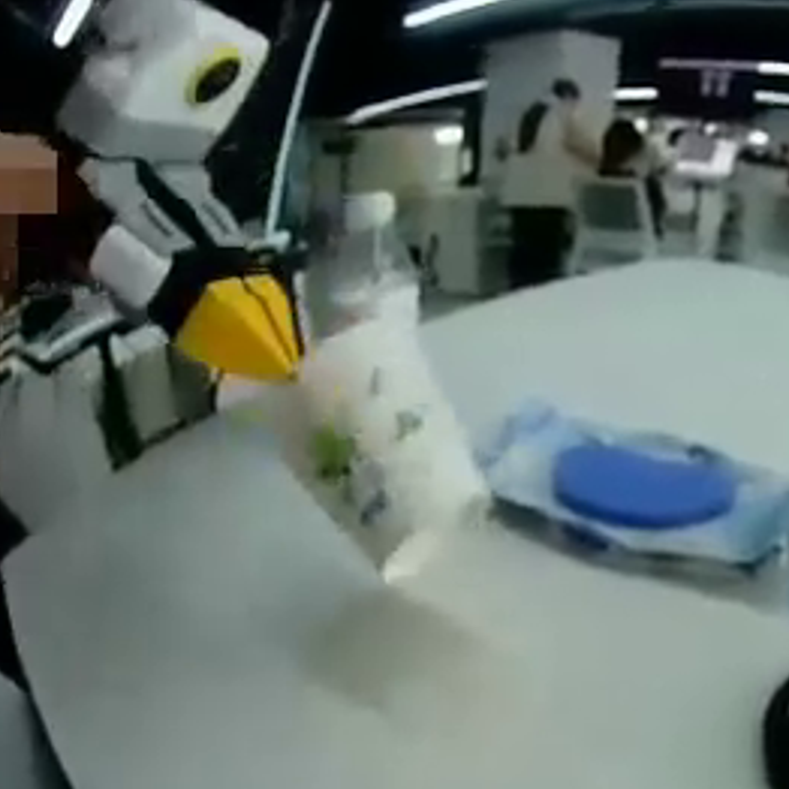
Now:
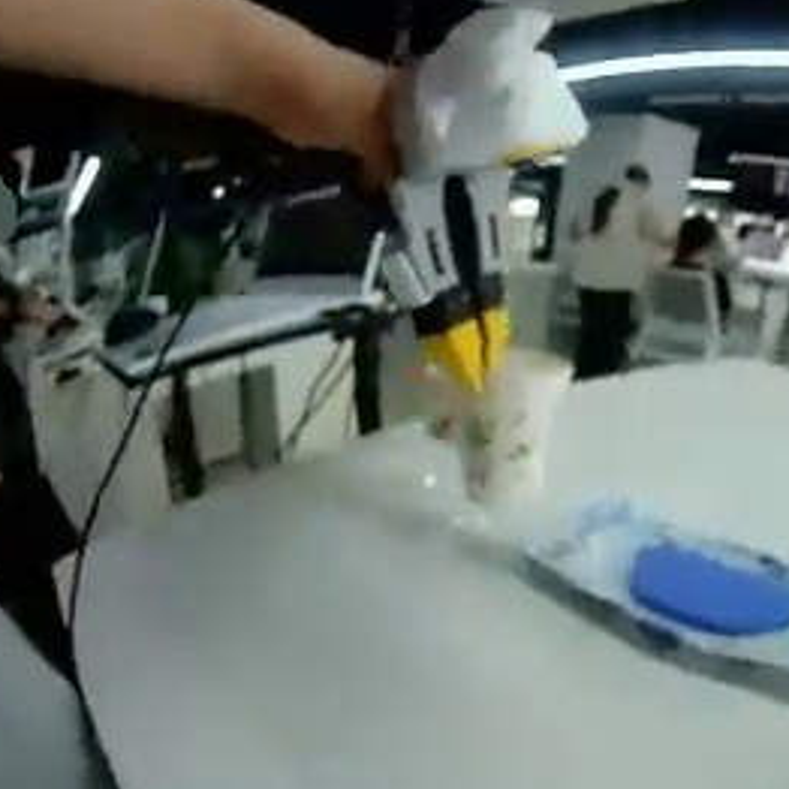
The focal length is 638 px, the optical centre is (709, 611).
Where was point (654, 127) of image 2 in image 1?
[574, 42]
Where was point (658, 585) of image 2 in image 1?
[583, 486]
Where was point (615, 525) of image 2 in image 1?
[540, 431]
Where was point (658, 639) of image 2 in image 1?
[584, 542]
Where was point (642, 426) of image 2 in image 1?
[569, 332]
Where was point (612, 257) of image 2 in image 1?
[541, 174]
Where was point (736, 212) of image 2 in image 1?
[665, 118]
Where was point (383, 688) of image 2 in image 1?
[310, 627]
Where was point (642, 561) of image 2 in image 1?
[566, 463]
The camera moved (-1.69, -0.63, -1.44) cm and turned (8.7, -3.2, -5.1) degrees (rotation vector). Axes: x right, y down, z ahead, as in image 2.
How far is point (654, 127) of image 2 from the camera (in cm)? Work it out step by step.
In image 1: (574, 42)
Lens distortion: too large to triangulate
Depth ≈ 392.5 cm
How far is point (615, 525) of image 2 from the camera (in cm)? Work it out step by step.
In image 1: (540, 431)
Lens distortion: too large to triangulate
Depth ≈ 42.5 cm
